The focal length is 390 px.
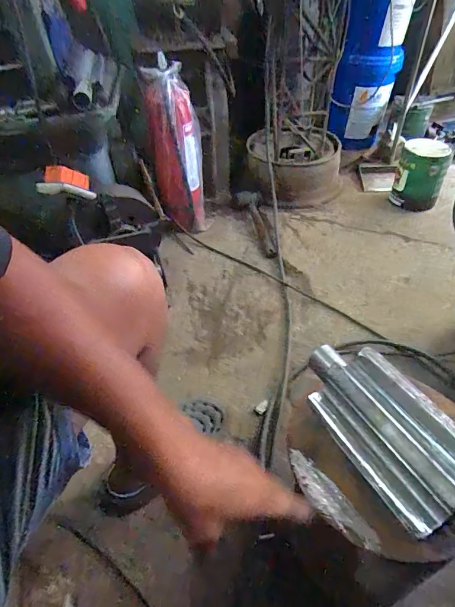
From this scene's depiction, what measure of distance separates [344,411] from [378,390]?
0.145ft

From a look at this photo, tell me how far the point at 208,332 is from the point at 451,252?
85.1 cm

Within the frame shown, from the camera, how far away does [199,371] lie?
951 mm

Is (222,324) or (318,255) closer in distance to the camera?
(222,324)

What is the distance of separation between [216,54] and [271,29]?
20.9 centimetres

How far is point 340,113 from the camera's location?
6.341 ft

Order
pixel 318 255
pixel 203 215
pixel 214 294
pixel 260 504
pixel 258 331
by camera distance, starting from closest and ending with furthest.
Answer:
pixel 260 504 < pixel 258 331 < pixel 214 294 < pixel 318 255 < pixel 203 215

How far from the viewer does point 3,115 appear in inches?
37.60

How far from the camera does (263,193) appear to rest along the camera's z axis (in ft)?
5.07

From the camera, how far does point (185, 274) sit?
125.3cm

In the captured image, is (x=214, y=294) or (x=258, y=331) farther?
(x=214, y=294)

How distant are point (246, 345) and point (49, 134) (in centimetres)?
73.9

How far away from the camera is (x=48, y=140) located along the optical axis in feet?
3.24

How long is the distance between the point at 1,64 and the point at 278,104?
3.377 feet

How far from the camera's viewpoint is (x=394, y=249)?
127.8 cm

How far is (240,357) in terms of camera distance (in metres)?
0.99

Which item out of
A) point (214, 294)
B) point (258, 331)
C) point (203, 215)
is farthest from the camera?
point (203, 215)

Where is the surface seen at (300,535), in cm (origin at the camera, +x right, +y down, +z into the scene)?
(12.9, 41.2, 68.6)

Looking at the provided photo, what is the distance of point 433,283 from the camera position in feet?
3.87

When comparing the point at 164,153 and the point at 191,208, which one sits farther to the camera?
the point at 191,208

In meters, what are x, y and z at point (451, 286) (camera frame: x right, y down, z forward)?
(0.669, -0.050, 1.152)

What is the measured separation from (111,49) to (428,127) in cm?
146.9

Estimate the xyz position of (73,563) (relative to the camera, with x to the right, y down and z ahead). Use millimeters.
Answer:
(-263, 442, 656)
